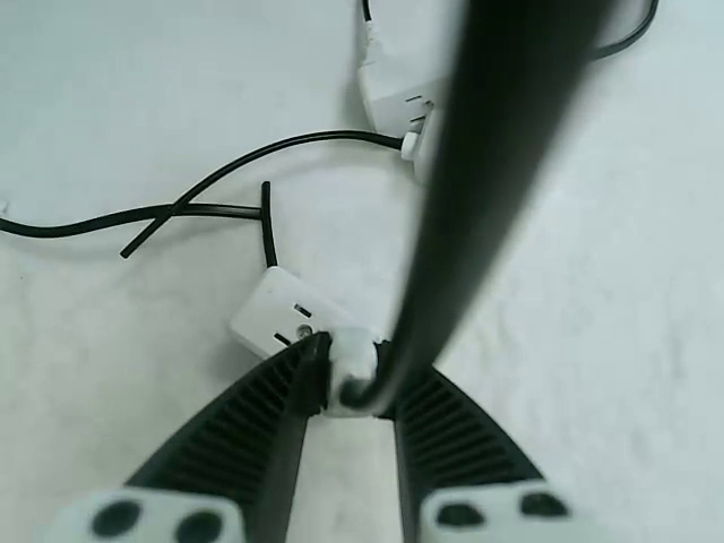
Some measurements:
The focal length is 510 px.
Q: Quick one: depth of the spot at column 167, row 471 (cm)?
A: Approx. 8.2 cm.
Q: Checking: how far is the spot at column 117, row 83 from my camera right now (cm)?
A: Approx. 25.0 cm.
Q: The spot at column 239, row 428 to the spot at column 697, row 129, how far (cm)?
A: Approx. 20.3 cm.
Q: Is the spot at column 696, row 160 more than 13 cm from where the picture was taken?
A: Yes.
